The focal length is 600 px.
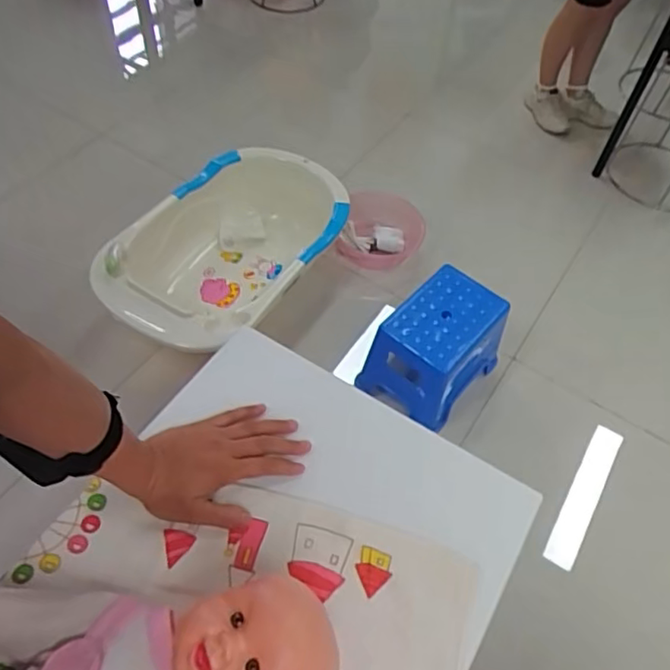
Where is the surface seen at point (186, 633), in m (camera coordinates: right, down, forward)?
(-0.109, 0.219, 0.440)

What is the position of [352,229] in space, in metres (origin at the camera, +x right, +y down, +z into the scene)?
(0.053, -0.314, 1.792)

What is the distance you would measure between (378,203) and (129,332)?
83.0 cm

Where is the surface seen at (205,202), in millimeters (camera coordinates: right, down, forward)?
(-387, -396, 1790)

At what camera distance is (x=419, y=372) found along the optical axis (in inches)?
53.75

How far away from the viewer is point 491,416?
5.460ft

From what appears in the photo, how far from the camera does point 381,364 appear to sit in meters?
1.411

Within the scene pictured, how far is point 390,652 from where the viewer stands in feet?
1.756

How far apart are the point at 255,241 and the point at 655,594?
4.766ft

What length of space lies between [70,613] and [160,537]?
11.1 centimetres

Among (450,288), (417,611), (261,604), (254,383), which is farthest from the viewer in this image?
(450,288)

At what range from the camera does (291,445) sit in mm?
635

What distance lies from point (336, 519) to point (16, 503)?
110.0 cm

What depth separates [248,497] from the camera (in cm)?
60.6

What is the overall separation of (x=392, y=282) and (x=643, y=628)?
1.122 m

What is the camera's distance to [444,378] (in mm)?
1336

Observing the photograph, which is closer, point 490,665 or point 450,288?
point 490,665

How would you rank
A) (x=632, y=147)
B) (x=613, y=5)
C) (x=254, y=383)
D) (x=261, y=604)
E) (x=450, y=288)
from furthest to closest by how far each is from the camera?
(x=632, y=147), (x=613, y=5), (x=450, y=288), (x=254, y=383), (x=261, y=604)

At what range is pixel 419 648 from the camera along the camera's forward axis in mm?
537

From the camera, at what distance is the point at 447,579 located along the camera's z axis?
22.37 inches

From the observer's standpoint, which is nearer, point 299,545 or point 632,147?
point 299,545

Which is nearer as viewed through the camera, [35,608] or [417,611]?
[35,608]

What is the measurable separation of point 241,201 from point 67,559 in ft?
4.468
